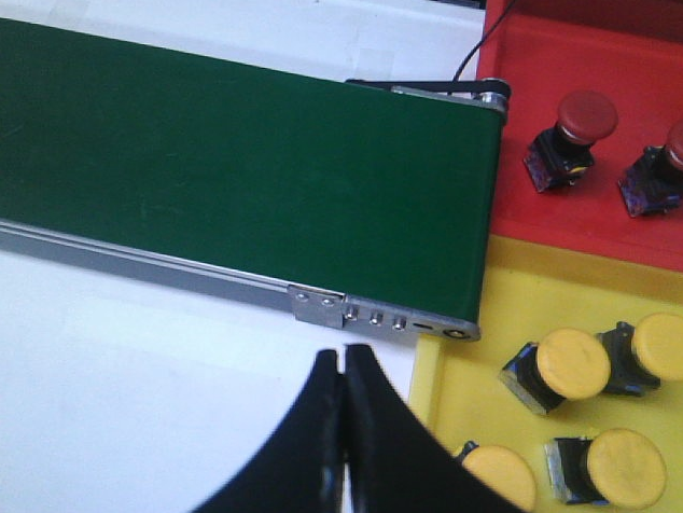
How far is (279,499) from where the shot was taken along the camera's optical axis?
64 millimetres

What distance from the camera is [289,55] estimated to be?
455 mm

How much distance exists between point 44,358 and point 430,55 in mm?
379

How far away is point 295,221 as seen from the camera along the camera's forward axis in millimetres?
321

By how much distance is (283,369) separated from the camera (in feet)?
1.178

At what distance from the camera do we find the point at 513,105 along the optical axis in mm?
437

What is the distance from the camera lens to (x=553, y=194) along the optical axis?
406mm

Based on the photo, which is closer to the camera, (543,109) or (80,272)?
(80,272)

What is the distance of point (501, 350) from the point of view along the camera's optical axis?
36.2cm

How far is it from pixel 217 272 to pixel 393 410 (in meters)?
0.243

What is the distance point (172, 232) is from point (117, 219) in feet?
0.114

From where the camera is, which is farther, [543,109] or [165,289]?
[543,109]

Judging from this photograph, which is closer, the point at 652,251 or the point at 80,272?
the point at 652,251

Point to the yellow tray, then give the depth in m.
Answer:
(505,320), 0.370 m

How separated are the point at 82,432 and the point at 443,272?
0.249 meters

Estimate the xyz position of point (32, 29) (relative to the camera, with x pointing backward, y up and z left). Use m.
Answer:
(-0.372, 0.160, 0.217)

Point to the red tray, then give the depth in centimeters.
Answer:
(627, 139), 42.5 centimeters

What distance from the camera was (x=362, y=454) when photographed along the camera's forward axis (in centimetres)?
7.6

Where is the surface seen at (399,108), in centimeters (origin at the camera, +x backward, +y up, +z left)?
(-35.1, 9.8, -3.8)
